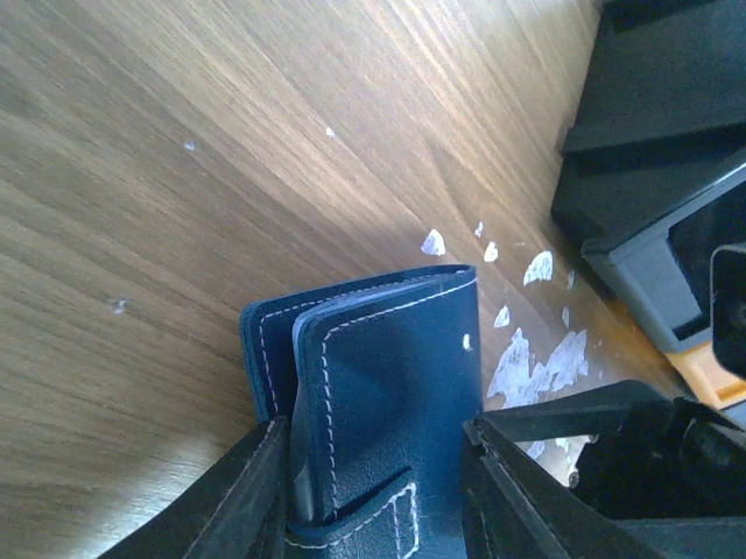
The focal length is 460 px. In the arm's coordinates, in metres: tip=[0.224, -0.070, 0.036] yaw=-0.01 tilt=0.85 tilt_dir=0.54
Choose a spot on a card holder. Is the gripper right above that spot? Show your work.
Card holder: pixel (385, 384)
Spot straight below the gripper: (372, 447)
Offset right in the image: about 0.004 m
Offset up in the image: about 0.012 m
Image right, in the arm's axes = (cos(yaw), sin(yaw)) = (cos(-0.01), sin(-0.01)) = (1.000, -0.010)
Image up, in the arm's axes = (-sin(yaw), cos(yaw)) = (0.010, 1.000)
Move = offset right * image right + offset up * image up = 0.004 * (1.000, -0.010) + 0.012 * (0.010, 1.000) = (0.004, 0.012) m
New position = tip + move = (0.224, -0.070) + (0.004, 0.012) = (0.228, -0.058) m
Distance to move = sqrt(0.004^2 + 0.012^2) = 0.013 m
Lined up (within 0.02 m)? 0.013 < 0.02, so yes
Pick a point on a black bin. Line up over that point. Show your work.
Black bin: pixel (641, 262)
Spot straight below the gripper: (372, 447)
Offset right in the image: about 0.139 m
Offset up in the image: about 0.038 m
Image right, in the arm's axes = (cos(yaw), sin(yaw)) = (cos(-0.01), sin(-0.01)) = (1.000, -0.010)
Image up, in the arm's axes = (-sin(yaw), cos(yaw)) = (0.010, 1.000)
Move = offset right * image right + offset up * image up = 0.139 * (1.000, -0.010) + 0.038 * (0.010, 1.000) = (0.139, 0.037) m
New position = tip + move = (0.224, -0.070) + (0.139, 0.037) = (0.363, -0.033) m
Distance to move = sqrt(0.139^2 + 0.037^2) = 0.144 m
Already lined up (within 0.02 m)? 0.144 >= 0.02, so no
